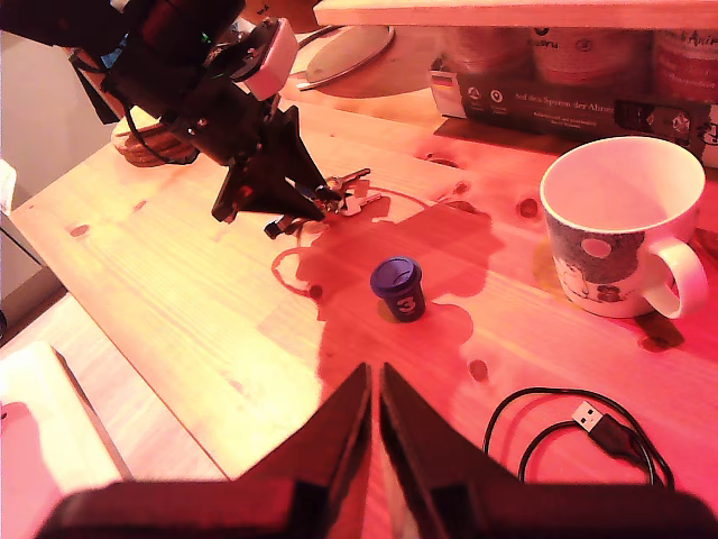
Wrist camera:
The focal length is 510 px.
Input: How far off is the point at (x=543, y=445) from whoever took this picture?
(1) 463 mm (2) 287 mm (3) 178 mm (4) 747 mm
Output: 2
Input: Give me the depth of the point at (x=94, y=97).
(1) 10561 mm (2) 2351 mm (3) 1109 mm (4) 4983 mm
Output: 3
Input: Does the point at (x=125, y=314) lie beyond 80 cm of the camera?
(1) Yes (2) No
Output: 2
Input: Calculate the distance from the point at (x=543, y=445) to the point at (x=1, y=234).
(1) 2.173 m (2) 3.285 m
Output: 1
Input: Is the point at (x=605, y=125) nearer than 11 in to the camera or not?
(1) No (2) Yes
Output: 1
